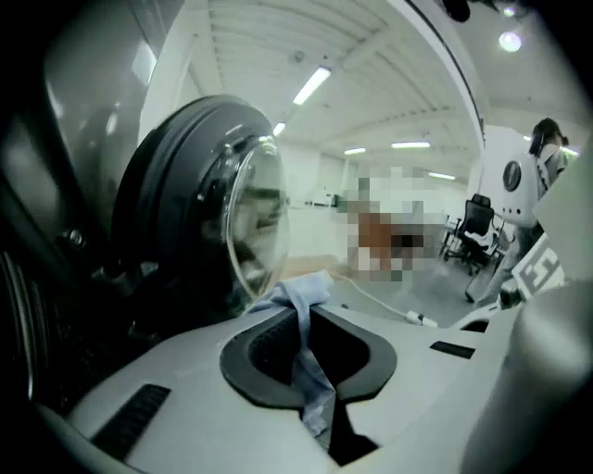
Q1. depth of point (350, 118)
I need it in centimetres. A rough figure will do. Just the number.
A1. 299

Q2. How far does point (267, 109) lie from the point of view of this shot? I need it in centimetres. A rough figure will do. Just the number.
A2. 304

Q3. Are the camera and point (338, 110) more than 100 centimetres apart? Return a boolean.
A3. True

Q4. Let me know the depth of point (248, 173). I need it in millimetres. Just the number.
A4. 159

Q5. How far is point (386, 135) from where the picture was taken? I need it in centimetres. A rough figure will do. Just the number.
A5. 318

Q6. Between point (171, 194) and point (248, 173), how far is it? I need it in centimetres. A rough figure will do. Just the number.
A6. 10

